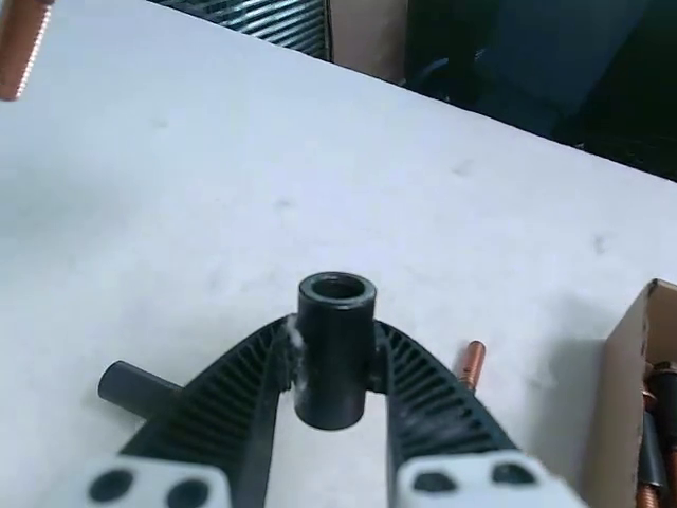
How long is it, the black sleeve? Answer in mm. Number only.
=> 40
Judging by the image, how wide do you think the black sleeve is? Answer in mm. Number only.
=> 21
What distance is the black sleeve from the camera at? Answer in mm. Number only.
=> 112
